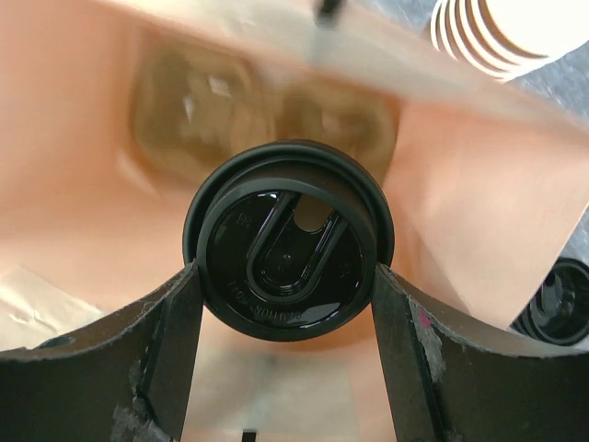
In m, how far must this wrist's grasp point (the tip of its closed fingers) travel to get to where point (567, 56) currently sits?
0.456

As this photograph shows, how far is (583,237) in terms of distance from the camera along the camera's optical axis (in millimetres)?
412

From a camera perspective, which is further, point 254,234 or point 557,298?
point 557,298

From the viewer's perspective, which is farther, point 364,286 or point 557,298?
point 557,298

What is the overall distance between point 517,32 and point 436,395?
9.59 inches

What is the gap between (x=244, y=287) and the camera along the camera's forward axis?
0.476 ft

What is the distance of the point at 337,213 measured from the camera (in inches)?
5.30

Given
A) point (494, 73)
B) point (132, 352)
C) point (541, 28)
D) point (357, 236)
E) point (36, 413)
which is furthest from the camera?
point (494, 73)

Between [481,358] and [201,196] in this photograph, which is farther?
[201,196]

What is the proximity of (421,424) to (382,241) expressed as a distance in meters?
0.070

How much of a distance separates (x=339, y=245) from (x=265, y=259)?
1.17 inches

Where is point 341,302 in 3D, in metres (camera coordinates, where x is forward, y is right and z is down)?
(0.145, 0.020, 0.032)

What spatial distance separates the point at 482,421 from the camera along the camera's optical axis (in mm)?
64

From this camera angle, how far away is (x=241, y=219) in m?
0.139

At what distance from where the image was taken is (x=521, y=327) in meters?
0.357

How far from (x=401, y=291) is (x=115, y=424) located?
0.262 ft

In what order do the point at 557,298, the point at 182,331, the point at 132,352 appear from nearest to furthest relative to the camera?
1. the point at 132,352
2. the point at 182,331
3. the point at 557,298

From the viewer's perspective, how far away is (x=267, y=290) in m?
0.144

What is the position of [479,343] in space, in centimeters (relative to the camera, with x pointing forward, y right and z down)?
(6.9, 3.6, 2.4)

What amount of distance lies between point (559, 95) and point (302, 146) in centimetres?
41.8

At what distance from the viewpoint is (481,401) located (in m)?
0.061

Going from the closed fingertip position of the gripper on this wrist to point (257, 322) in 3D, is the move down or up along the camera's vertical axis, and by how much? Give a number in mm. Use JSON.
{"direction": "down", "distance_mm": 20}

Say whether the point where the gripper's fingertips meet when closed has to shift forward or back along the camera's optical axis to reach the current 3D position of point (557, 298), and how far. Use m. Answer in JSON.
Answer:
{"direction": "forward", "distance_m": 0.218}

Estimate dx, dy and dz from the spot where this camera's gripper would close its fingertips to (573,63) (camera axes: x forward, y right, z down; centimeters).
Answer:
(25.8, 32.2, -20.2)

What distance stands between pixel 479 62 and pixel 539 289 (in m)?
0.240

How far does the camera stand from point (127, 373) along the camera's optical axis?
74 millimetres

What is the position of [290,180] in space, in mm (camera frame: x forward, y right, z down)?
(127, -1, -14)
